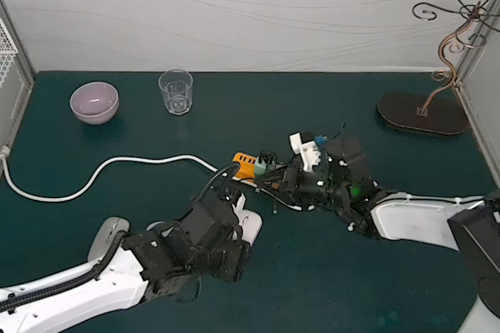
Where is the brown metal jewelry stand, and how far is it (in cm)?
(444, 109), 111.8 cm
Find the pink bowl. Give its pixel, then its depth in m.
(95, 103), 1.130 m
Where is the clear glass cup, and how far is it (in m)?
(176, 85), 1.160 m
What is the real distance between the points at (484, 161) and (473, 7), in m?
0.390
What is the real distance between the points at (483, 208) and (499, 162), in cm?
68.3
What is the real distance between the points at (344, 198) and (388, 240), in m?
0.096
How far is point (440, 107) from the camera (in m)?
1.125
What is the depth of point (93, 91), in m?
1.118
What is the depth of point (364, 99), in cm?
115.7
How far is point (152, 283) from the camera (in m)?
0.557
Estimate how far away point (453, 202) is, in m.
0.577
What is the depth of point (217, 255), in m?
0.696
